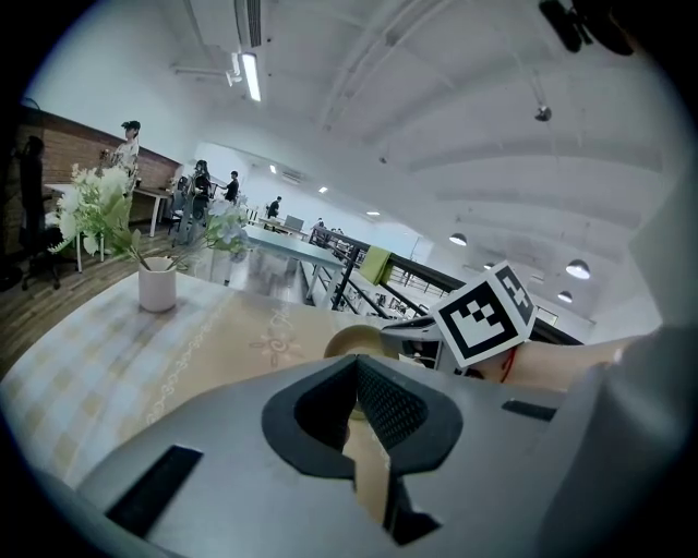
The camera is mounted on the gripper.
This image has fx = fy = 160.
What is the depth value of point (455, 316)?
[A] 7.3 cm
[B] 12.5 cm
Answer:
B
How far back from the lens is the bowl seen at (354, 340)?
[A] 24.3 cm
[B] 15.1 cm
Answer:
A
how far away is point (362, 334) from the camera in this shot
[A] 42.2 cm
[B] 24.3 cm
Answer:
B
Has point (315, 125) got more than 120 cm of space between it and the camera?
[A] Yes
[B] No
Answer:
A
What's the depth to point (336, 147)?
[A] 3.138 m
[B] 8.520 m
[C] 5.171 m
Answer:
A
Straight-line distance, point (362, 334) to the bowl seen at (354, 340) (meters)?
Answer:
0.016 m
